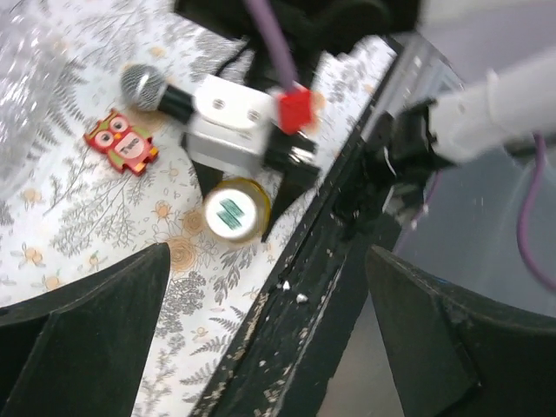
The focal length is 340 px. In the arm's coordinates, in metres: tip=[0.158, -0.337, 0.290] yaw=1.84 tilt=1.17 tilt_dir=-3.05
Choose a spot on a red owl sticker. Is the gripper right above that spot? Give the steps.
Red owl sticker: pixel (124, 142)
Spot straight below the gripper: (180, 281)
Offset right in the picture ≈ -0.076 m
Offset up in the picture ≈ 0.147 m
Picture right, in the arm's axes = (cos(yaw), sin(yaw)) = (cos(1.84), sin(1.84)) = (-0.266, 0.964)
Picture up, in the arm's axes = (-sin(yaw), cos(yaw)) = (-0.964, -0.266)
Move = offset right × picture right + offset up × picture up = -0.076 × (-0.266, 0.964) + 0.147 × (-0.964, -0.266) = (-0.121, -0.112) m
Target = tip + move = (0.158, -0.337) + (-0.121, -0.112) = (0.037, -0.449) m
Length of the move = √((-0.121)² + (-0.112)²) = 0.165 m
Lined up (within 0.02 m)? 0.165 ≥ 0.02, so no
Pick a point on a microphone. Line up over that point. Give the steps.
Microphone: pixel (148, 91)
Spot straight below the gripper: (180, 281)
Offset right in the picture ≈ -0.057 m
Offset up in the picture ≈ 0.199 m
Picture right, in the arm's axes = (cos(yaw), sin(yaw)) = (cos(1.84), sin(1.84)) = (-0.266, 0.964)
Picture up, in the arm's axes = (-sin(yaw), cos(yaw)) = (-0.964, -0.266)
Move = offset right × picture right + offset up × picture up = -0.057 × (-0.266, 0.964) + 0.199 × (-0.964, -0.266) = (-0.177, -0.108) m
Target = tip + move = (0.158, -0.337) + (-0.177, -0.108) = (-0.019, -0.445) m
Length of the move = √((-0.177)² + (-0.108)²) = 0.207 m
Lined up before moving (within 0.02 m)? 0.207 ≥ 0.02, so no
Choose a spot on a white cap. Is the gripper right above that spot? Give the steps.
White cap: pixel (230, 210)
Spot straight below the gripper: (180, 281)
Offset right in the picture ≈ -0.003 m
Offset up in the picture ≈ 0.032 m
Picture right, in the arm's axes = (cos(yaw), sin(yaw)) = (cos(1.84), sin(1.84)) = (-0.266, 0.964)
Picture up, in the arm's axes = (-sin(yaw), cos(yaw)) = (-0.964, -0.266)
Move = offset right × picture right + offset up × picture up = -0.003 × (-0.266, 0.964) + 0.032 × (-0.964, -0.266) = (-0.030, -0.011) m
Target = tip + move = (0.158, -0.337) + (-0.030, -0.011) = (0.128, -0.348) m
Length of the move = √((-0.030)² + (-0.011)²) = 0.032 m
Lined up (within 0.02 m)? 0.032 ≥ 0.02, so no
